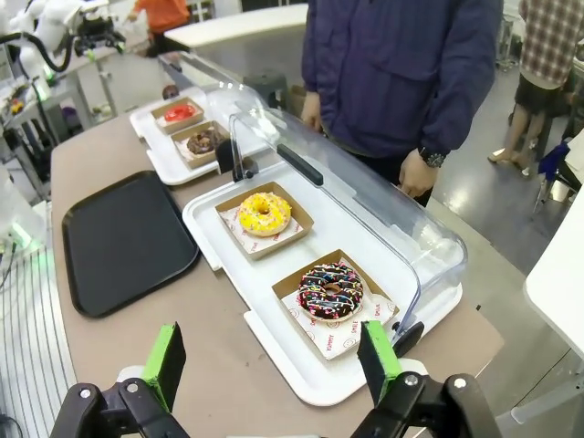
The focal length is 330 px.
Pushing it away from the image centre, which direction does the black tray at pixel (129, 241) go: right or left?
left
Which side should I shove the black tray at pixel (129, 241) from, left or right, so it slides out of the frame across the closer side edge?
right
